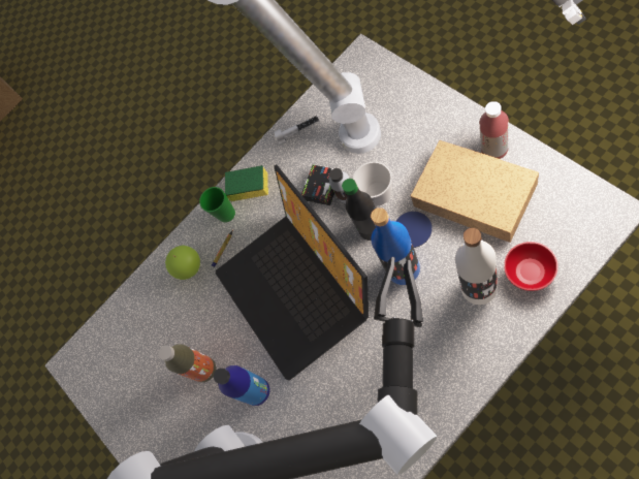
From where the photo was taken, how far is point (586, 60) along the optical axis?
2.276 metres

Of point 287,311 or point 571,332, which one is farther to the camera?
point 571,332

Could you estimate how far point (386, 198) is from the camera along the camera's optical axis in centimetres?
148.0

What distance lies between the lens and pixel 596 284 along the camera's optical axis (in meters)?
1.982

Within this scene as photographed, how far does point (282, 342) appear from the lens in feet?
4.696

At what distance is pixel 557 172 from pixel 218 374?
856 mm

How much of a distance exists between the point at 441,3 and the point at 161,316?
1734 mm

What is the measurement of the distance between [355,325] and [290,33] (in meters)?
0.626

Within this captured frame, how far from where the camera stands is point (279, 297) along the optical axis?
147.4 centimetres

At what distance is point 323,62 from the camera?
1.299m

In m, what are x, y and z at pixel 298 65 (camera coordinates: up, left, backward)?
(0.348, 0.041, -1.275)

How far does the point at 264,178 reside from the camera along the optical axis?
62.60 inches

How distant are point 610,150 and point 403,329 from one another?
4.561ft

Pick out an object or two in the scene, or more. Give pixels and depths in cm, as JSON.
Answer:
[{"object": "sponge", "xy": [246, 183], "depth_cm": 158.2}, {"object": "bottle", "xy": [242, 385], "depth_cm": 127.6}]

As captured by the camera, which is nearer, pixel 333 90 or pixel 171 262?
pixel 333 90

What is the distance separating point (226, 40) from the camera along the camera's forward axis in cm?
277.3

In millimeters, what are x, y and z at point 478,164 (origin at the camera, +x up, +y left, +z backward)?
(166, -353, -1412)

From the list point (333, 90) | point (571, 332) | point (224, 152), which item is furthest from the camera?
point (224, 152)
